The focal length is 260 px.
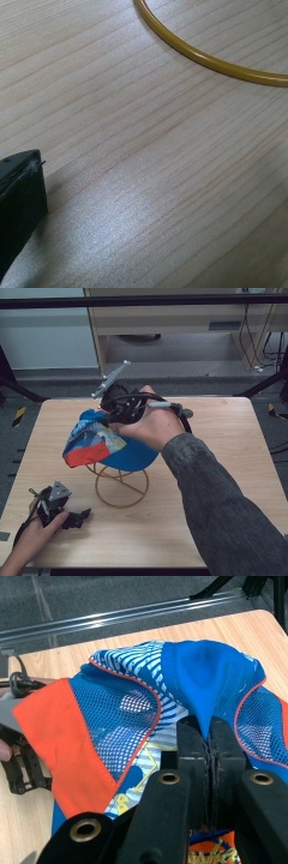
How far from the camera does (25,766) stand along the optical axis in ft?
1.082

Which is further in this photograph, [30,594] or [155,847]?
[30,594]

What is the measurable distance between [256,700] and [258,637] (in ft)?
1.371

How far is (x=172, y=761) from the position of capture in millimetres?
88

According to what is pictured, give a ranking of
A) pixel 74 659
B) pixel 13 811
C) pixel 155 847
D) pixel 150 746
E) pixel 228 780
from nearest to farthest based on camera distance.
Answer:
pixel 155 847, pixel 228 780, pixel 150 746, pixel 13 811, pixel 74 659

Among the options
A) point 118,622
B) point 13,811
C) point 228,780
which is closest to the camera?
point 228,780

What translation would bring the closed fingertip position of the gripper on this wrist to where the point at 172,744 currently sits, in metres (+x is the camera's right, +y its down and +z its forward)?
(-0.010, 0.005, 0.015)

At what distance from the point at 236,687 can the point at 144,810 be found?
94 mm

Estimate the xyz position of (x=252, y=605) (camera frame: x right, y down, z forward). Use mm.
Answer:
(618, -654, 1411)

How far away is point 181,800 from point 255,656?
0.481m

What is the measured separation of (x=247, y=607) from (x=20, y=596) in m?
1.191

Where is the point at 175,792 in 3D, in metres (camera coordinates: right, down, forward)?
(0.008, 0.018, 0.064)

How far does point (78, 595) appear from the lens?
4.598ft

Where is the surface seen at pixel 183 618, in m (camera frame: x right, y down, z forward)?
(0.209, -0.537, 1.362)

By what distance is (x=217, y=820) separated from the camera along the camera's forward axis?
80 mm

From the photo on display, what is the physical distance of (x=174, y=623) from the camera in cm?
134.6

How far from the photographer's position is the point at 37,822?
0.347 metres

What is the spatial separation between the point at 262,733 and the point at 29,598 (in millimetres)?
1529

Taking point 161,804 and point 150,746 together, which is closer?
point 161,804

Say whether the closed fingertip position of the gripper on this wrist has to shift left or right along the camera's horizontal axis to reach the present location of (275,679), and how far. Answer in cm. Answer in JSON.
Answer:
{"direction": "right", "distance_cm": 21.6}

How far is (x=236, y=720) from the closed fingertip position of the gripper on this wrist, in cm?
3.6

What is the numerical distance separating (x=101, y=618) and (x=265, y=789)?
1393 mm

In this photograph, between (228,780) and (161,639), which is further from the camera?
(161,639)

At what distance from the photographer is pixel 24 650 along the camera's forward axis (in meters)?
1.274

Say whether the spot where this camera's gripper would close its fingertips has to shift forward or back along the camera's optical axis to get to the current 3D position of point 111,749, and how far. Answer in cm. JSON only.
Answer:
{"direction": "forward", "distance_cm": 3.5}

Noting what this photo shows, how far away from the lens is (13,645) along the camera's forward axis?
4.212 ft

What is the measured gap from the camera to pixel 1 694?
295mm
